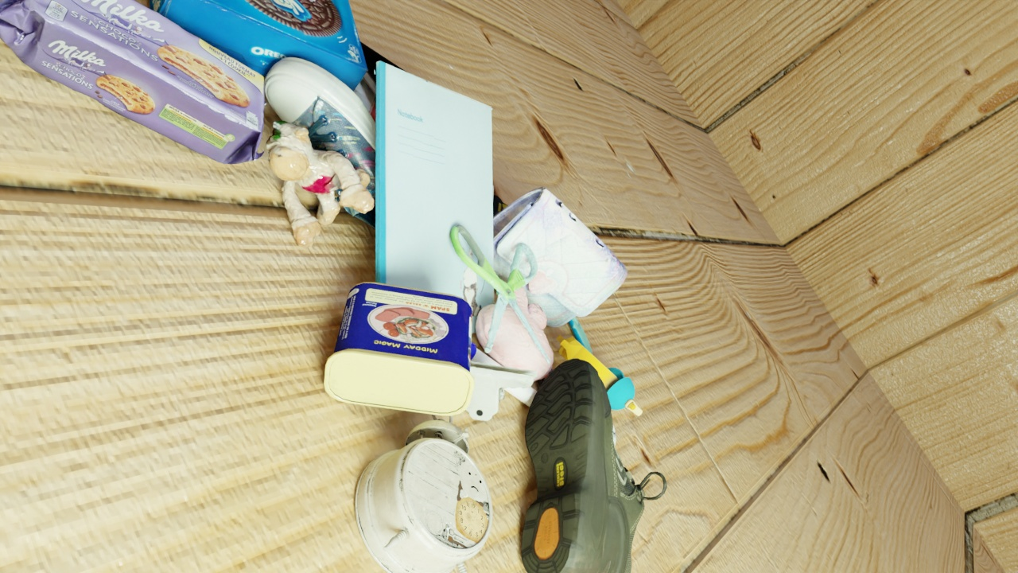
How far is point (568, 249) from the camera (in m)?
0.831
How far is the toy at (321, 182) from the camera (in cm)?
64.8
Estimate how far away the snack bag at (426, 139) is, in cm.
87.9
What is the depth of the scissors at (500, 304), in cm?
75.2
